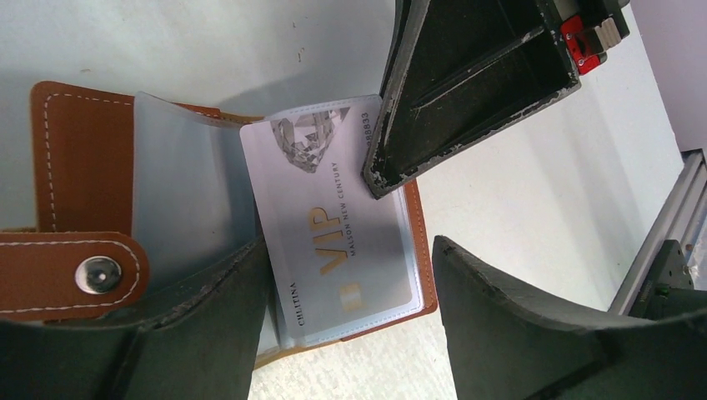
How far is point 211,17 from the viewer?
6.01 inches

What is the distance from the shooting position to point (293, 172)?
0.130m

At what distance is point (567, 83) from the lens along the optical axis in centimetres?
11.9

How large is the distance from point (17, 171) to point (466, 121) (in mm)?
151

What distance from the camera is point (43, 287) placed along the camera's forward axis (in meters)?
0.077

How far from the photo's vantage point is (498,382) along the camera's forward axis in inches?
3.22

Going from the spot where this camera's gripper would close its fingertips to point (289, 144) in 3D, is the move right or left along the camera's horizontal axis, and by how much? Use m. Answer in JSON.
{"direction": "left", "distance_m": 0.022}

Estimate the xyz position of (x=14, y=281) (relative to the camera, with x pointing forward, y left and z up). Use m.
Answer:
(0.075, 0.072, -0.017)

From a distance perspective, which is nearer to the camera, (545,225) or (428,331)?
(428,331)

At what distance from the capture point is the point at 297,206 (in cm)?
13.1

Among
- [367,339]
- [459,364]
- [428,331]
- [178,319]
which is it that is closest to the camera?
[178,319]

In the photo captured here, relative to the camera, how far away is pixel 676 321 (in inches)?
1.59

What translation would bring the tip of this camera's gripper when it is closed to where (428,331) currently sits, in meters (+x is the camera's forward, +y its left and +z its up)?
(0.048, -0.042, -0.054)

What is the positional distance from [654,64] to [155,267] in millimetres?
652

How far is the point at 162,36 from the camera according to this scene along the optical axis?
14.1 centimetres

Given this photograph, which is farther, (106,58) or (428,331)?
(428,331)

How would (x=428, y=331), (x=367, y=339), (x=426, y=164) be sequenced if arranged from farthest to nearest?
(x=428, y=331)
(x=367, y=339)
(x=426, y=164)

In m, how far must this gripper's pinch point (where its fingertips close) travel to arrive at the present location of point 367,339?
0.057

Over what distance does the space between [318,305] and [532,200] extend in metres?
0.203

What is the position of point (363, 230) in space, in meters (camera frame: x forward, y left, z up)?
(0.139, -0.003, -0.011)

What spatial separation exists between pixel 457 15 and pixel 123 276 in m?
0.129

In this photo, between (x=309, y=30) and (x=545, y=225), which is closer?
(x=309, y=30)

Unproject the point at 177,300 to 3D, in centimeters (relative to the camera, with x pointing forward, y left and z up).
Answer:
(8.2, 4.1, -2.3)

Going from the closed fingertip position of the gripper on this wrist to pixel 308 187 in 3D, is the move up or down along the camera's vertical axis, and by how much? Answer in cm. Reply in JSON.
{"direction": "up", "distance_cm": 2.3}

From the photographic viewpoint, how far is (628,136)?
1.250ft

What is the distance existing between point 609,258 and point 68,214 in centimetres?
39.0

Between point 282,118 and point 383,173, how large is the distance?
0.043 m
